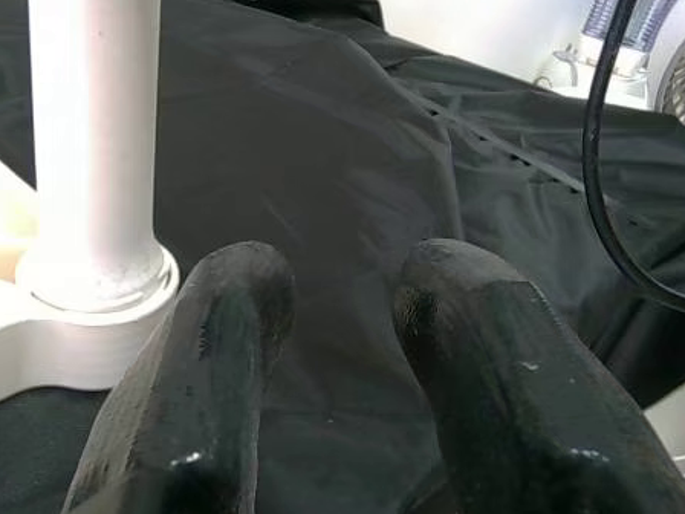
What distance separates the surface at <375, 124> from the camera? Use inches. It's 20.8 inches away.
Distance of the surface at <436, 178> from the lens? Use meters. About 0.477 meters from the camera.
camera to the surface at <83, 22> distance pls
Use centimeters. Somewhere near 17.4 centimeters.
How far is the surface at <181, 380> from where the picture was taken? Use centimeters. It's 6.3 centimeters away.
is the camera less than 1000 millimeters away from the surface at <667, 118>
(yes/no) yes
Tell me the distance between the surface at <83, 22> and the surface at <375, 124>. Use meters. 0.371 meters or so.
